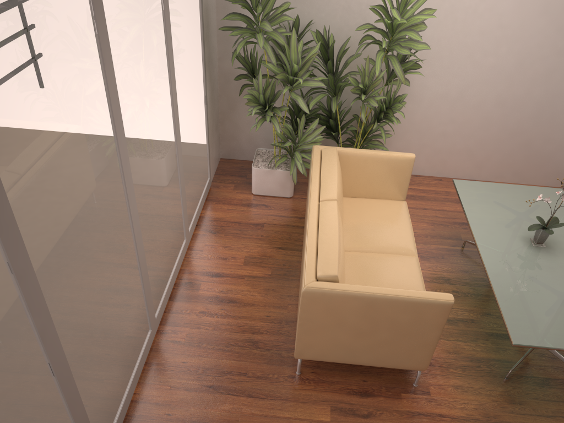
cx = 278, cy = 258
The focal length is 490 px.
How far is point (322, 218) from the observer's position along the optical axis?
3230mm

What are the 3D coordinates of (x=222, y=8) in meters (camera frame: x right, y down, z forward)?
(-0.51, -2.31, 4.48)

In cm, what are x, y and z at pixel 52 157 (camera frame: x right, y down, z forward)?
(-85, -38, 183)

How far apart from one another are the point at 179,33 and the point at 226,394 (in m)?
2.47

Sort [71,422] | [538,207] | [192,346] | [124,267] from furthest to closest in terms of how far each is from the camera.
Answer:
[538,207]
[192,346]
[124,267]
[71,422]

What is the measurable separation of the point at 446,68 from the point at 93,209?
379 centimetres

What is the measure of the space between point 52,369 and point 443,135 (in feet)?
14.5

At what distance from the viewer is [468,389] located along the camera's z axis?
10.6 feet

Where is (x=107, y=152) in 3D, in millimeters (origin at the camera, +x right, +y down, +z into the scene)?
(-820, -507, 2326)

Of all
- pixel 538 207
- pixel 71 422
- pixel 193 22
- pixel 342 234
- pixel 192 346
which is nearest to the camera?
pixel 71 422

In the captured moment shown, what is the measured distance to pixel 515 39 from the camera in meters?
4.43

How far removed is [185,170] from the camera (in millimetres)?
3902

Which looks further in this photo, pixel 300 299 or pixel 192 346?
pixel 192 346

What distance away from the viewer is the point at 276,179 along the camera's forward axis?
4.78 metres

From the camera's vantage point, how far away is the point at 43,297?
1842 millimetres

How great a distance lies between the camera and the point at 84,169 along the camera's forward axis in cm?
211

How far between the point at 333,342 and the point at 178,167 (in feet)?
5.75

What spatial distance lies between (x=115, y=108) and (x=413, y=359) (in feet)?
7.35

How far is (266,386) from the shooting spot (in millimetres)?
3172

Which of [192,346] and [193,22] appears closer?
[192,346]

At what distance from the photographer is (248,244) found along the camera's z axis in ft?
14.1

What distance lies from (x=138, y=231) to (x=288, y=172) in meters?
2.18
